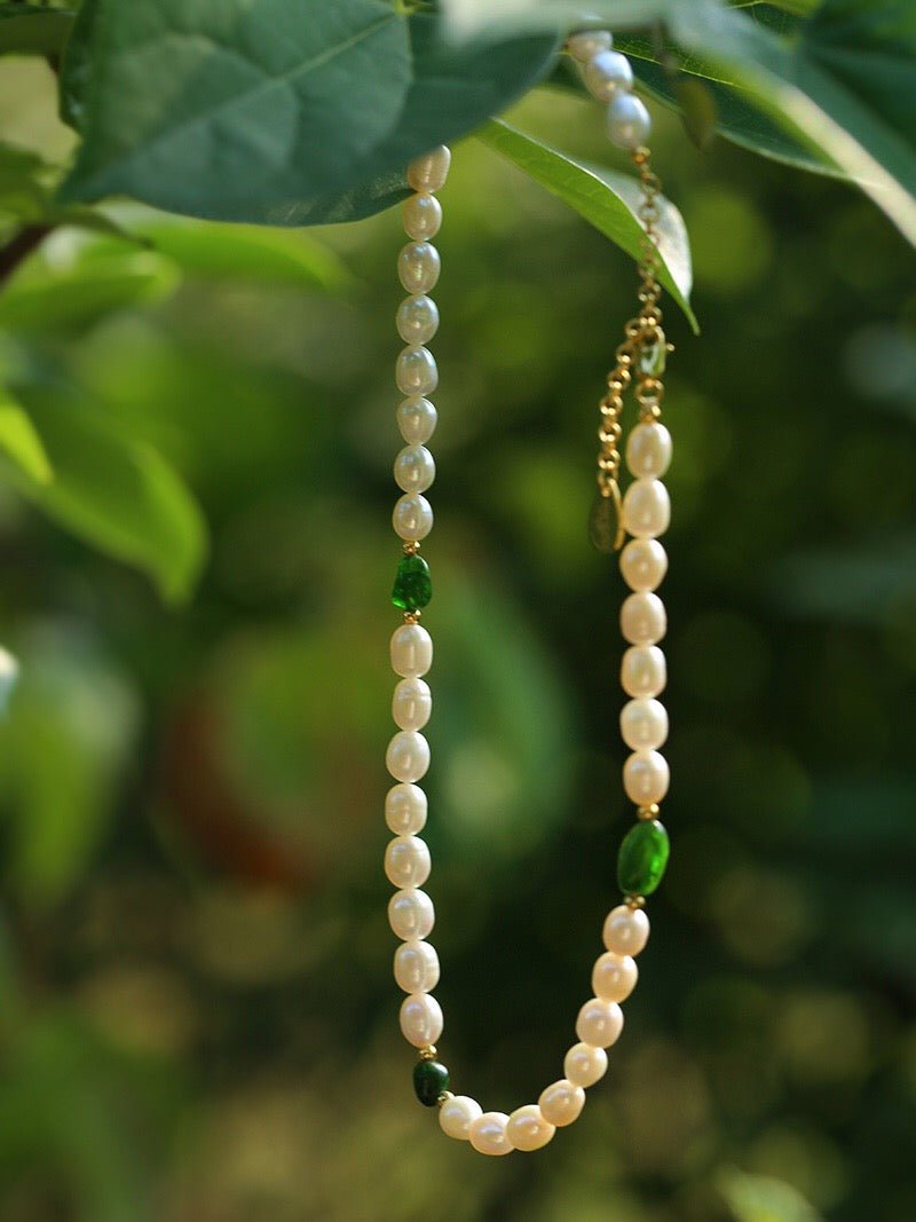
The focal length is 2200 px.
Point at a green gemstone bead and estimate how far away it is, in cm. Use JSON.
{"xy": [642, 858], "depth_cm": 30.3}
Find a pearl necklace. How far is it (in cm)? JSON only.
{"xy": [633, 630], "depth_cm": 30.7}
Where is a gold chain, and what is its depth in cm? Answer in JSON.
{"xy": [634, 349], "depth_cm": 29.6}
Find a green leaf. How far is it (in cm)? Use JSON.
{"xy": [602, 203], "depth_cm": 28.5}
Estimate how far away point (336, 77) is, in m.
0.247
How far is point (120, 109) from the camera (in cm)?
23.2
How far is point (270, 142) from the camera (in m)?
0.237
